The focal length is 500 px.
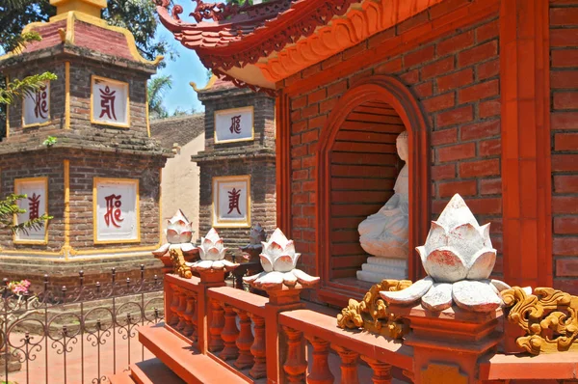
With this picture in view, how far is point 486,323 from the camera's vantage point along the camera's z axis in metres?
1.88

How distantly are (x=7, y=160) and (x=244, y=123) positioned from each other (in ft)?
22.8

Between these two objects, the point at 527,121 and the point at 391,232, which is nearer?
the point at 527,121

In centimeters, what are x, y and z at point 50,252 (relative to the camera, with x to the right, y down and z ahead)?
(-568, 143, 1183)

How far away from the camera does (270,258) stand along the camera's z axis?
3.30 meters

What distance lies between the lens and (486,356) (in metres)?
2.01

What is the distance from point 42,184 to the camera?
476 inches

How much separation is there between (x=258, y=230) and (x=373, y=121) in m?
3.00

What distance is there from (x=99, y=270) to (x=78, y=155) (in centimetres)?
279

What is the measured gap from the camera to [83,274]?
35.7 ft

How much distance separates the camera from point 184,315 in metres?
5.13

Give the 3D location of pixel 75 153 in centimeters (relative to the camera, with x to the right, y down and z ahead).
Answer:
(-508, -91, 1181)

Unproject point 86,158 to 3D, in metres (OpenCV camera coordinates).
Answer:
(-4.93, -0.81, 12.06)

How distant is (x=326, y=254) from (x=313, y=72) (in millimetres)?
1785

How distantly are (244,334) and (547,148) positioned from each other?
2538mm

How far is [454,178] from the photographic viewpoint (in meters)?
3.42

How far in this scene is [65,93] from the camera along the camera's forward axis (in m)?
12.0

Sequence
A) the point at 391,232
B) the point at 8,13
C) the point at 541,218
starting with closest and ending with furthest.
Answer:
1. the point at 541,218
2. the point at 391,232
3. the point at 8,13

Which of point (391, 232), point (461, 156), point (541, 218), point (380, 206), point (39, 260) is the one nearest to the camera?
point (541, 218)

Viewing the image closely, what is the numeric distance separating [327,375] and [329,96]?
2.70m

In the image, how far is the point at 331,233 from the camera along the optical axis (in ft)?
15.7

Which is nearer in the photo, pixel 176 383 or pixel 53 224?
pixel 176 383
